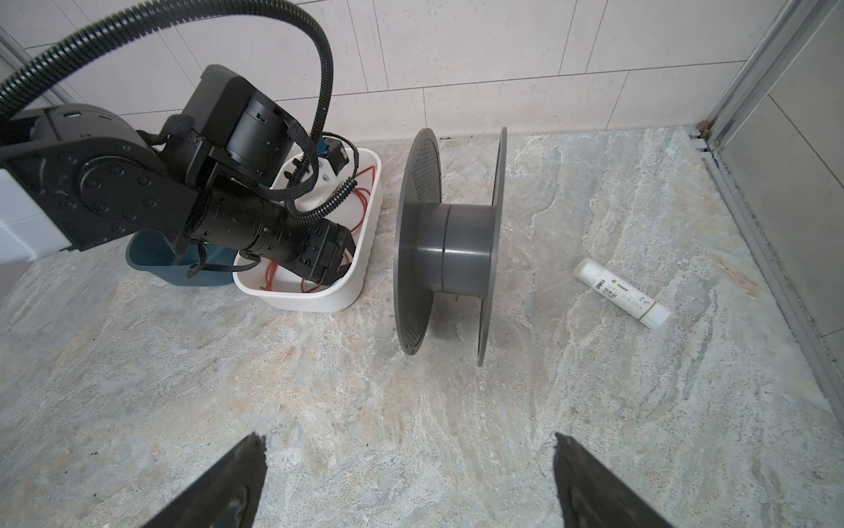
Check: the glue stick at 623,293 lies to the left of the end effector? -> No
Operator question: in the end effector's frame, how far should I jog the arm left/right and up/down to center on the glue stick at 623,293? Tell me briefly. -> Go 24.0 cm right and 6.6 cm down.
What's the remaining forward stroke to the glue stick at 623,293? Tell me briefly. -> 22.0 cm forward.
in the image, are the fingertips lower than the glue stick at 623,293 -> Yes.
